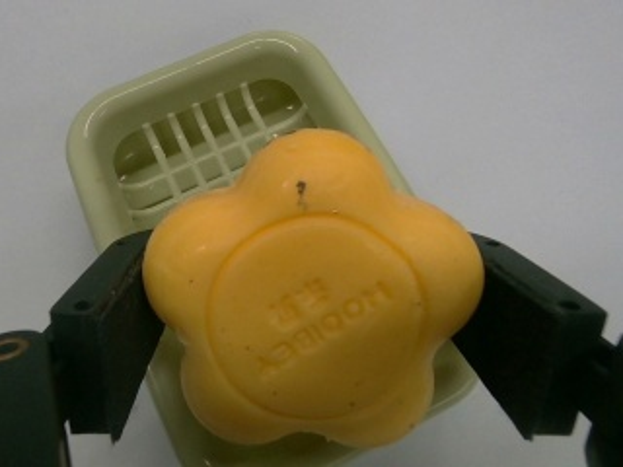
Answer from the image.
**Can you tell whether the yellow flower-shaped soap near 312,273 is broader than 0.11 m?**
No.

**What's the depth of the yellow flower-shaped soap near 312,273 in this frame? Tell me briefly.**
The z-distance from the camera to the yellow flower-shaped soap near 312,273 is 0.066 m.

